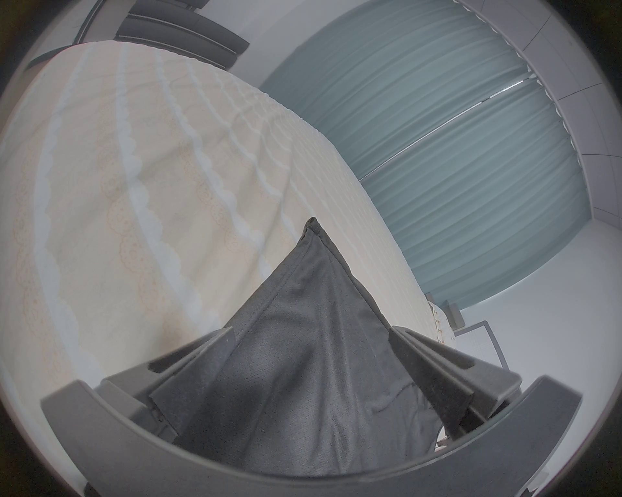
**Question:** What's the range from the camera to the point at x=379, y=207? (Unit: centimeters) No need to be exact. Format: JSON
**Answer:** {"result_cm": 142}

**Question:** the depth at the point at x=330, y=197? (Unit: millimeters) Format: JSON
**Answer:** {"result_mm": 414}

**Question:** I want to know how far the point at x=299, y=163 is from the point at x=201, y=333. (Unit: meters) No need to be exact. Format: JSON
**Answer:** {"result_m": 0.38}

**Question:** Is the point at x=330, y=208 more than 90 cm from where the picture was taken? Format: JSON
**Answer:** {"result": false}

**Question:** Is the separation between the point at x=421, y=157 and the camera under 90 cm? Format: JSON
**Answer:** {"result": false}

